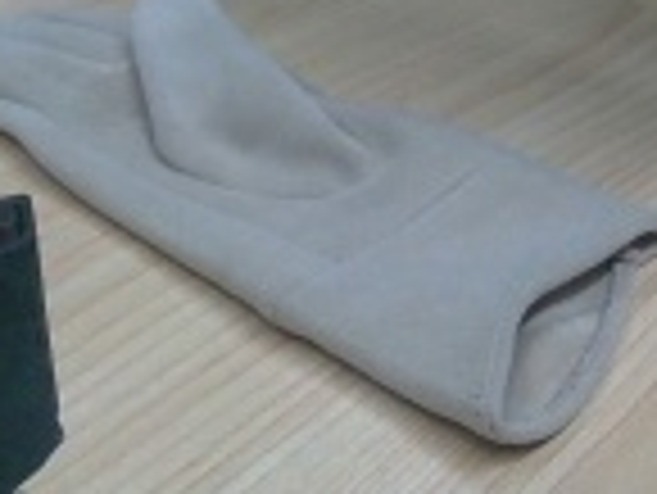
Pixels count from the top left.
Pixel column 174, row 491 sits 18 cm from the camera.
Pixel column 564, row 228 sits 24 cm from the camera.
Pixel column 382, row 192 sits 25 cm from the camera.
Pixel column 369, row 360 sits 20 cm from the camera.
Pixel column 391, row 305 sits 22 cm from the camera.
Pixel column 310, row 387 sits 20 cm from the camera.
